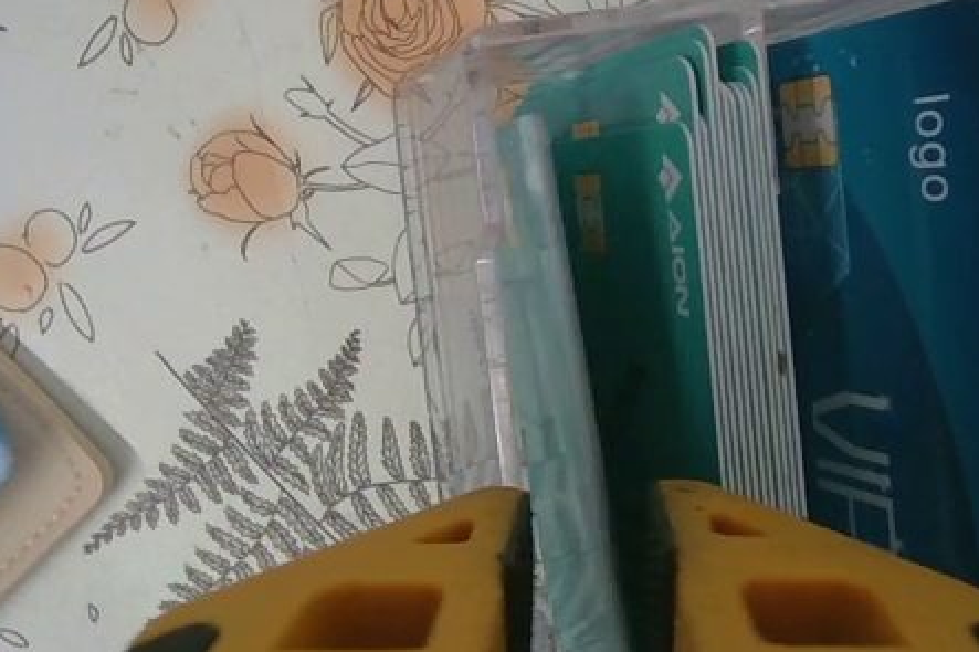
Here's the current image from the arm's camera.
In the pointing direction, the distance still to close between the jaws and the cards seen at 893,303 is 1.6 cm.
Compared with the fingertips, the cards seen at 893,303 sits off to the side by 3.5 cm right.
